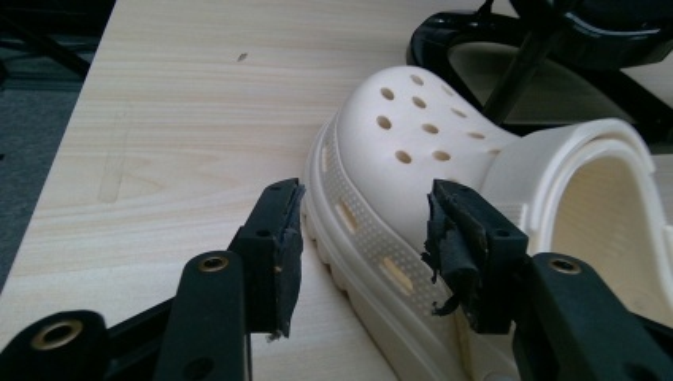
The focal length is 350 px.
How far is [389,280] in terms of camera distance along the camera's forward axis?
0.143 metres

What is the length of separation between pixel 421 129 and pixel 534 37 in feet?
0.319

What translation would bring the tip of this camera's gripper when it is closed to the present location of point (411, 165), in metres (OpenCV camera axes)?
(0.023, -0.013, 0.039)

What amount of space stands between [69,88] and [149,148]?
134.9 centimetres

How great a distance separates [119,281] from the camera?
0.160 metres

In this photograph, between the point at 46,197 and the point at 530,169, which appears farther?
the point at 46,197

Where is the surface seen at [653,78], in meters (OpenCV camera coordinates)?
(0.403, -0.143, 0.436)

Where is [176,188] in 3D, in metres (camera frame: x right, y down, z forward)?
(-0.093, -0.002, 0.200)

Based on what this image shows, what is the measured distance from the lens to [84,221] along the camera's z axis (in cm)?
17.6

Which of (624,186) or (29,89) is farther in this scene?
(29,89)

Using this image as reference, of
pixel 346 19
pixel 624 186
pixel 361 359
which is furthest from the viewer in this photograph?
pixel 346 19

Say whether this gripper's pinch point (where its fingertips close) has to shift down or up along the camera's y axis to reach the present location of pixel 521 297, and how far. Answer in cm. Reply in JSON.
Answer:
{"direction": "down", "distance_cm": 2.1}

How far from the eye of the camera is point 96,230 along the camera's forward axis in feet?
0.571

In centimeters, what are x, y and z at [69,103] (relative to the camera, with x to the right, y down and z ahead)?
(-91.6, -29.7, 116.9)

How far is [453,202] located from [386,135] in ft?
0.270

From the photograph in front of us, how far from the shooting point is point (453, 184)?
0.333 ft

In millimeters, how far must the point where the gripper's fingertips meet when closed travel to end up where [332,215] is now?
60

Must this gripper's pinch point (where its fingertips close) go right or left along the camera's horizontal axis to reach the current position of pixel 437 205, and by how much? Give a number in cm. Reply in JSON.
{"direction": "right", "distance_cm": 1.9}

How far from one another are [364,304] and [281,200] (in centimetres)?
8.5

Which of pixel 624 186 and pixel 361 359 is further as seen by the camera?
pixel 361 359

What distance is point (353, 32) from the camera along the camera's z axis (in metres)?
0.367

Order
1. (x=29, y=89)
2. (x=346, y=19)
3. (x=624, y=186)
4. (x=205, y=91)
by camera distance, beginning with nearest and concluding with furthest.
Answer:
1. (x=624, y=186)
2. (x=205, y=91)
3. (x=346, y=19)
4. (x=29, y=89)

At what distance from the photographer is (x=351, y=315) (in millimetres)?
170

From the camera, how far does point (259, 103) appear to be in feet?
0.858

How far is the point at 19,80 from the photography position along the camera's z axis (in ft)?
3.936

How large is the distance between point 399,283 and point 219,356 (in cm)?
10.0
